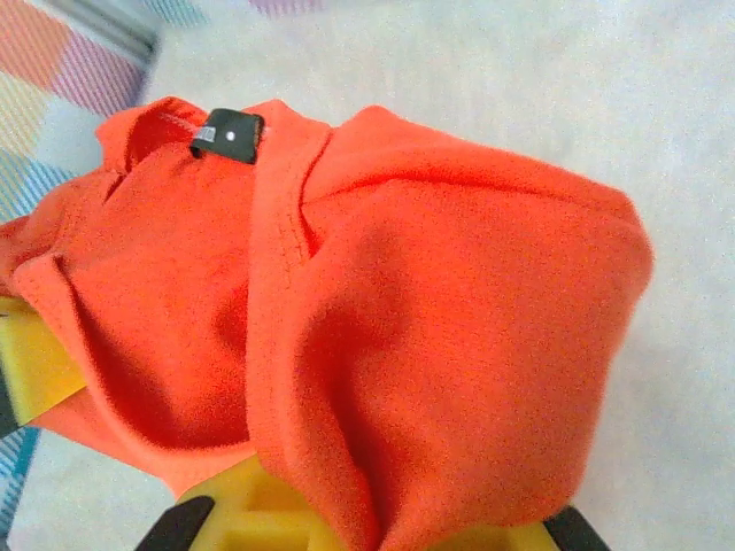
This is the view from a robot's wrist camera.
Measure pixel (458,24) to pixel (94,48), straight line. (in inches)
20.2 inches
Measure pixel (641,330) to pixel (335,69), straight line. (in inches)
12.4 inches
Measure pixel (102,245) to pixel (54,505), straight line. (in inches)
21.0 inches
